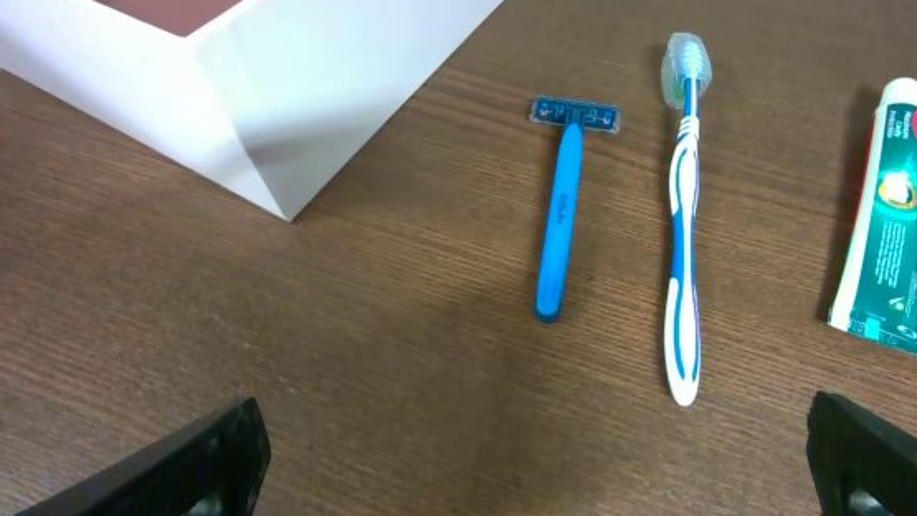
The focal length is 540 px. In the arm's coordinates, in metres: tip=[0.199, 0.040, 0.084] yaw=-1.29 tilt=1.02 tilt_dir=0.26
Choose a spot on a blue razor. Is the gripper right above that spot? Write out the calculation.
Blue razor: at (582, 116)
Where the gripper would land: (511, 503)
Offset right in the image ≈ 0.030 m
Offset up in the image ≈ 0.168 m
Image right, in the arm's axes = (cos(yaw), sin(yaw)) = (cos(-1.29), sin(-1.29)) = (0.277, -0.961)
Image up, in the arm's axes = (-sin(yaw), cos(yaw)) = (0.961, 0.277)
Move = offset right · image right + offset up · image up = 0.030 · (0.277, -0.961) + 0.168 · (0.961, 0.277) = (0.170, 0.018) m
Target = tip + move = (0.199, 0.040) + (0.170, 0.018) = (0.369, 0.058) m
Length of the move = √(0.170² + 0.018²) = 0.171 m
Lined up (within 0.02 m)? 0.171 ≥ 0.02, so no
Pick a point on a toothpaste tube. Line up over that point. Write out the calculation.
Toothpaste tube: at (876, 301)
Where the gripper would land: (511, 503)
Offset right in the image ≈ 0.141 m
Offset up in the image ≈ 0.071 m
Image right, in the arm's axes = (cos(yaw), sin(yaw)) = (cos(-1.29), sin(-1.29)) = (0.277, -0.961)
Image up, in the arm's axes = (-sin(yaw), cos(yaw)) = (0.961, 0.277)
Move = offset right · image right + offset up · image up = 0.141 · (0.277, -0.961) + 0.071 · (0.961, 0.277) = (0.107, -0.116) m
Target = tip + move = (0.199, 0.040) + (0.107, -0.116) = (0.306, -0.076) m
Length of the move = √(0.107² + (-0.116)²) = 0.158 m
Lined up already (within 0.02 m)? 0.158 ≥ 0.02, so no
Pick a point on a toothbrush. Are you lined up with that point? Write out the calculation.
Toothbrush: at (684, 68)
Where the gripper would land: (511, 503)
Offset right in the image ≈ 0.080 m
Offset up in the image ≈ 0.189 m
Image right, in the arm's axes = (cos(yaw), sin(yaw)) = (cos(-1.29), sin(-1.29)) = (0.277, -0.961)
Image up, in the arm's axes = (-sin(yaw), cos(yaw)) = (0.961, 0.277)
Move = offset right · image right + offset up · image up = 0.080 · (0.277, -0.961) + 0.189 · (0.961, 0.277) = (0.204, -0.025) m
Target = tip + move = (0.199, 0.040) + (0.204, -0.025) = (0.403, 0.015) m
Length of the move = √(0.204² + (-0.025)²) = 0.206 m
Lined up (within 0.02 m)? 0.206 ≥ 0.02, so no
